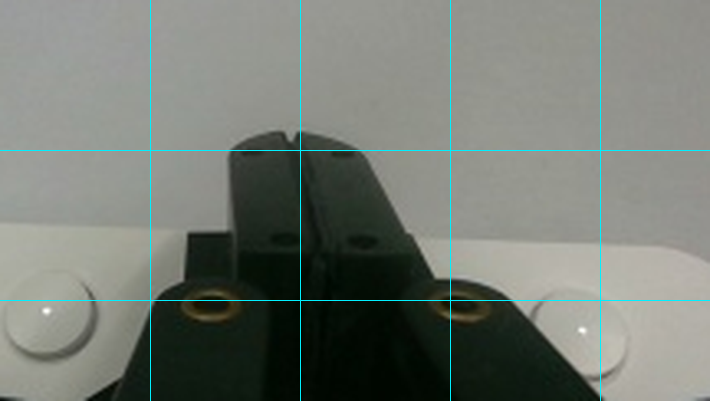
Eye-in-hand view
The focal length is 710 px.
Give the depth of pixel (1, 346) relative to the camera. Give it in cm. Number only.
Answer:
12.9
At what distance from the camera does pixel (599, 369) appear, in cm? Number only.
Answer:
14.2
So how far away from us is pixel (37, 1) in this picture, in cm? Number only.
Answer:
18.0
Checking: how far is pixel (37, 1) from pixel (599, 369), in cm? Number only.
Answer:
15.9
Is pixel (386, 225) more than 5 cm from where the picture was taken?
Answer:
Yes
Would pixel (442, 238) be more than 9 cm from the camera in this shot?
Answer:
Yes
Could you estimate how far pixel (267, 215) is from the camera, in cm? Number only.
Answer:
9.4
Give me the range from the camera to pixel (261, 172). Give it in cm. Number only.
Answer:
10.7
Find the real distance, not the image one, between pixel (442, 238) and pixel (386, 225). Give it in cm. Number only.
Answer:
6.8
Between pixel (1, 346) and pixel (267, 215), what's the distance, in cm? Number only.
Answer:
7.2
